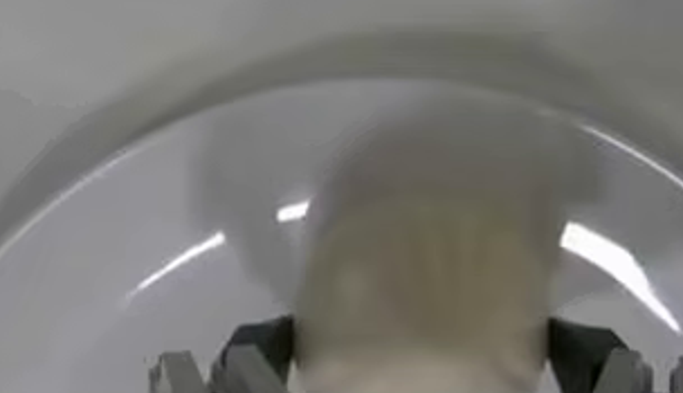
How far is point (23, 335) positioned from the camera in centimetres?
23.4

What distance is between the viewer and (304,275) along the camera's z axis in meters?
0.25

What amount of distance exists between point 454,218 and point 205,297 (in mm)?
84

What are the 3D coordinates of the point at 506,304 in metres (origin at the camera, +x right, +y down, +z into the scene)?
(0.053, 0.034, 0.232)

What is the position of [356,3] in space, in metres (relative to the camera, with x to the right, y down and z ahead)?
(0.005, -0.066, 0.248)

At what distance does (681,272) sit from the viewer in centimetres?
23.8

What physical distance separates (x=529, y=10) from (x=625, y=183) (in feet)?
0.22

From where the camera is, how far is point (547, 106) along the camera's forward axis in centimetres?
23.1

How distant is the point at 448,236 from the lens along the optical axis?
237 mm

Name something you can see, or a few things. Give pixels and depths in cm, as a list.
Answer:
- small cream-white dome-shaped baozi (419, 284): 23.3 cm

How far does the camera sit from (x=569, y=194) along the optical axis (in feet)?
0.78

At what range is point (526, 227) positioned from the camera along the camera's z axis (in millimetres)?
239

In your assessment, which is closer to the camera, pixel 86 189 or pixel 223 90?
pixel 86 189

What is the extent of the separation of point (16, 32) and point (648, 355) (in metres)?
0.24

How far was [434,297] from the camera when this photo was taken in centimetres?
23.2

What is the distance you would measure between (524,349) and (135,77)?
155mm
